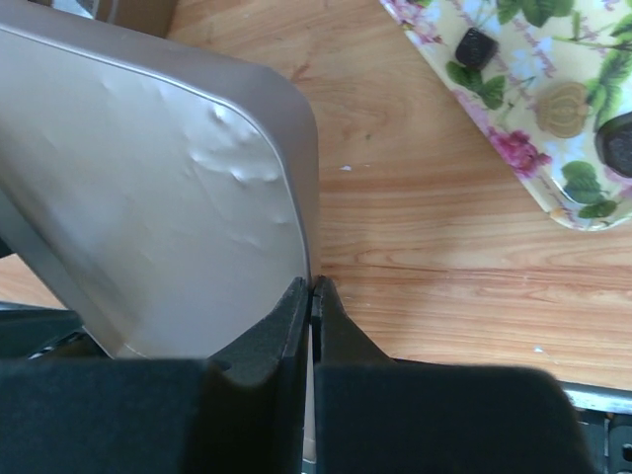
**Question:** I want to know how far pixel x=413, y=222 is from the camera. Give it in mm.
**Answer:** 271

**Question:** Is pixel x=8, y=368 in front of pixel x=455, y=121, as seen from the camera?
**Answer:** Yes.

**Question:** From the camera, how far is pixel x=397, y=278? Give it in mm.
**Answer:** 286

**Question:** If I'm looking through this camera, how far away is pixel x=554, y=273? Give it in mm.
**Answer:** 234

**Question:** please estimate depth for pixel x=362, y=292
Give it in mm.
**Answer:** 303

